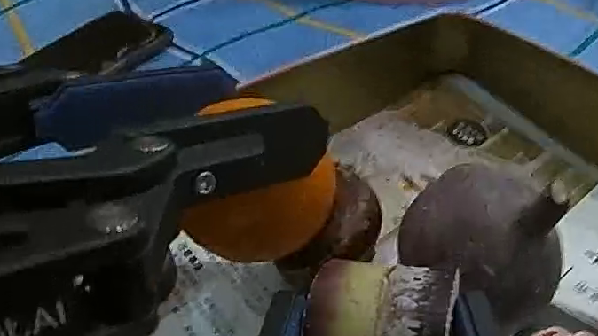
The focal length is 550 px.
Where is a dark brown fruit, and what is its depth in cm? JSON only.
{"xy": [483, 222], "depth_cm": 14.1}
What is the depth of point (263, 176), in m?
0.110
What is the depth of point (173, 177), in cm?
8.9
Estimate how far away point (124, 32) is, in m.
0.313
